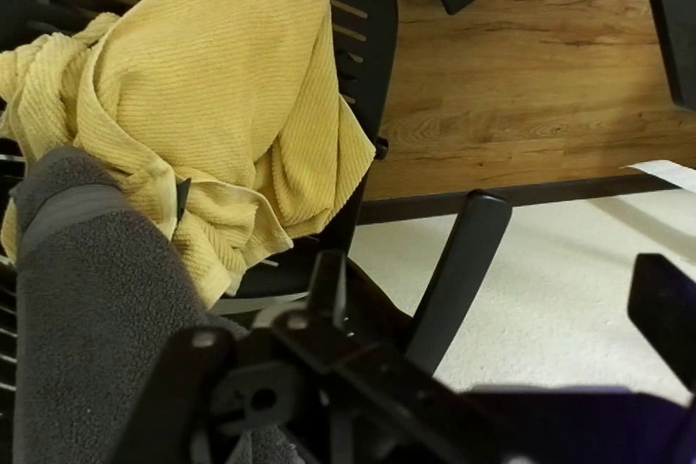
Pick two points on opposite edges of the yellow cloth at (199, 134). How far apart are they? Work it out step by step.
True span ≈ 34.5 cm
Edge pixels: (133, 8), (265, 257)
Apparent span = √((265 − 133)² + (257 − 8)²) = 282 px
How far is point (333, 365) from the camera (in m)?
0.095
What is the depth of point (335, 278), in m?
0.137
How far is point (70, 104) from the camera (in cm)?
50.4
